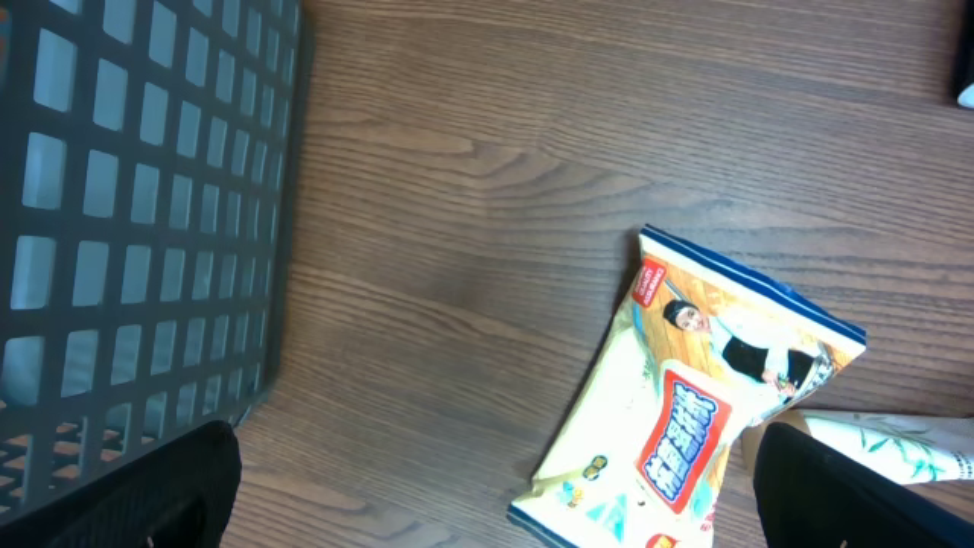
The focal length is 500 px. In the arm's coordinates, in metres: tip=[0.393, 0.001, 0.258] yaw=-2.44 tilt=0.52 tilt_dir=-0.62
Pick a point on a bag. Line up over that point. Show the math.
Bag: at (722, 347)
Where the gripper would land: (535, 338)
Gap right in the picture: about 0.108 m
Gap up in the picture: about 0.003 m
Picture right, in the arm's axes = (cos(yaw), sin(yaw)) = (cos(-2.44), sin(-2.44)) = (-0.764, -0.645)
Picture up, in the arm's axes = (-sin(yaw), cos(yaw)) = (0.645, -0.764)
Move = gap right * picture right + gap up * picture up = 0.108 * (-0.764, -0.645) + 0.003 * (0.645, -0.764) = (-0.081, -0.072) m
Target = tip + move = (0.393, 0.001) + (-0.081, -0.072) = (0.312, -0.071) m
Distance to move = sqrt((-0.081)^2 + (-0.072)^2) = 0.108 m
Lined up already (within 0.02 m)? 0.108 >= 0.02, so no
